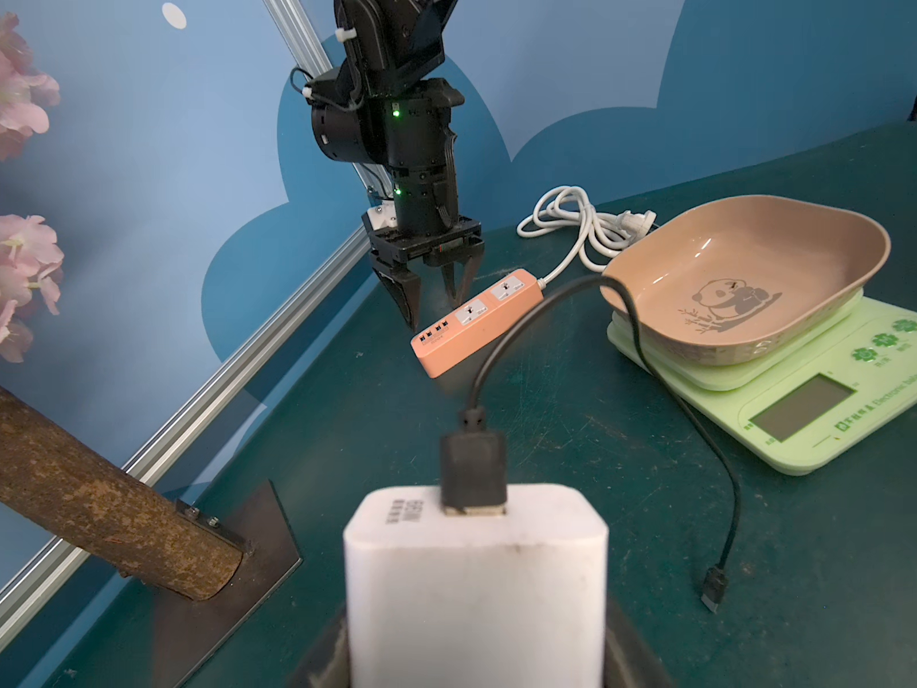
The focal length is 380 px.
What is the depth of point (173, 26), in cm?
45.3
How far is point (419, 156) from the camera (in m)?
0.31
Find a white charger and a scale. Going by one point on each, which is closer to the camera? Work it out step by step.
White charger: pixel (477, 590), depth ≈ 6.3 cm
Scale: pixel (824, 405), depth ≈ 22.2 cm
Depths: 6.3 < 22.2
Closer: white charger
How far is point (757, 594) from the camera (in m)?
0.19
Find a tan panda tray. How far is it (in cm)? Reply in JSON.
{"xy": [747, 280], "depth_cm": 28.3}
